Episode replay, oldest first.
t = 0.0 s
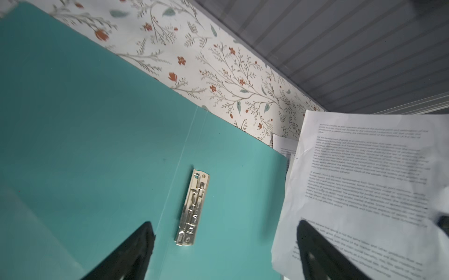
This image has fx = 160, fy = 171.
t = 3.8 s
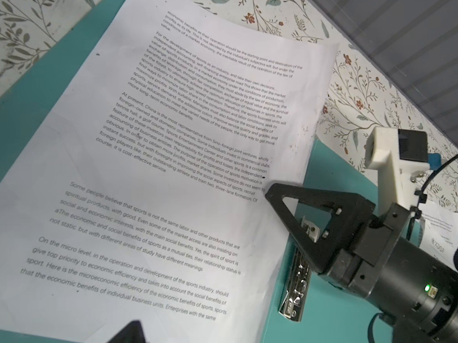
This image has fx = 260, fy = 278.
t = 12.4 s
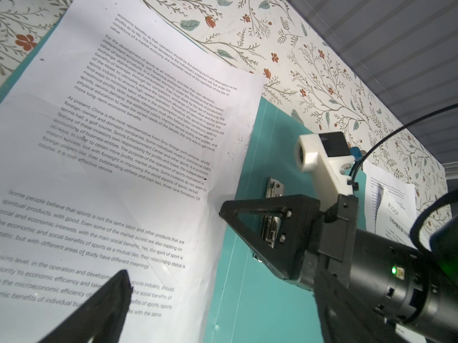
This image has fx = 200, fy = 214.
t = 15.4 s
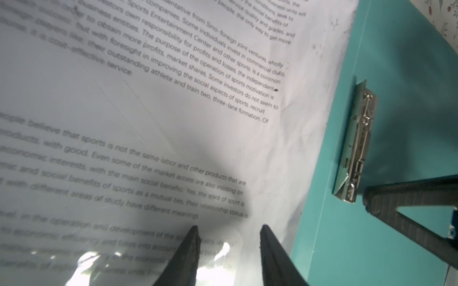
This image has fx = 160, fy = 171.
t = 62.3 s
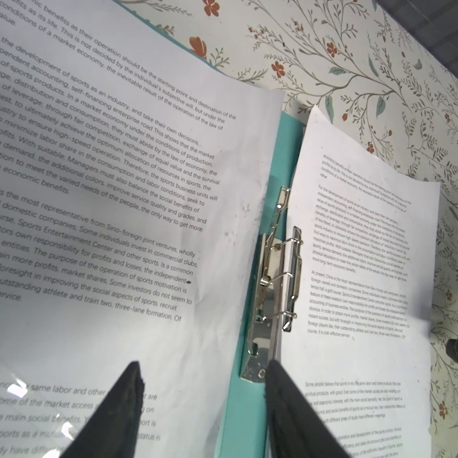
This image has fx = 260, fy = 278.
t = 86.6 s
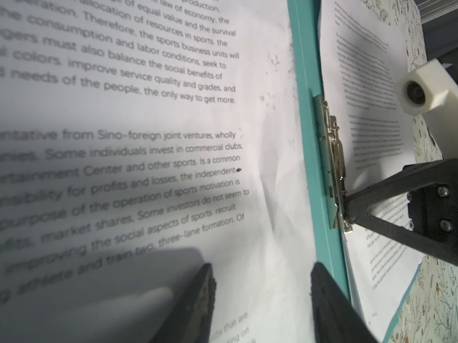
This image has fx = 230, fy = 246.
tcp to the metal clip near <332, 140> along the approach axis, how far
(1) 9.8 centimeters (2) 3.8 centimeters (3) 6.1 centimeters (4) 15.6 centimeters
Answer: (1)
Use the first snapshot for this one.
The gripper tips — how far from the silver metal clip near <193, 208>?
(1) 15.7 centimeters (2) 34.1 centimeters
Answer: (1)
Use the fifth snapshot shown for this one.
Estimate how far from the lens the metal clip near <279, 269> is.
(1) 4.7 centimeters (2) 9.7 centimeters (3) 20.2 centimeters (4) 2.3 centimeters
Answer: (3)
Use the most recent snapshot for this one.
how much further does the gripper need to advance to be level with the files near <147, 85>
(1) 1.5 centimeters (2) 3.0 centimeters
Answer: (2)
